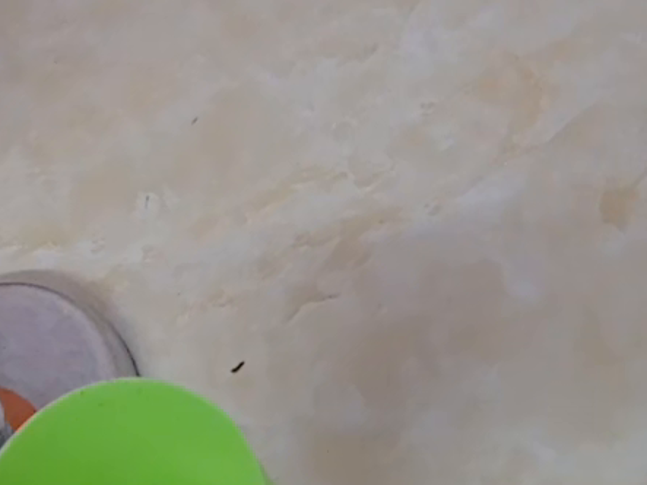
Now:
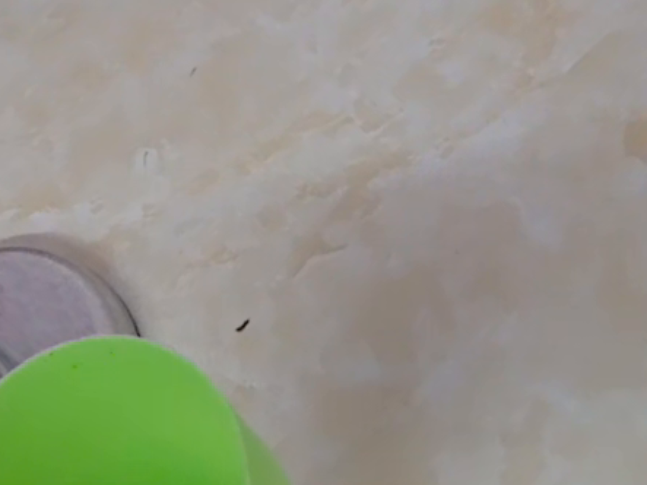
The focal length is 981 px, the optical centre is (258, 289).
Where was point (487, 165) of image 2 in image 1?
[473, 224]
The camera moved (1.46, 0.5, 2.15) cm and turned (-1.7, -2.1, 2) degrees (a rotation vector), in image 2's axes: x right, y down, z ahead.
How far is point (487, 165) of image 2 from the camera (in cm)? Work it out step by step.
Match in image 1: (473, 224)
Lens distortion: small, but non-square pixels can throw off triangulation
Estimated depth ~ 41.1 cm
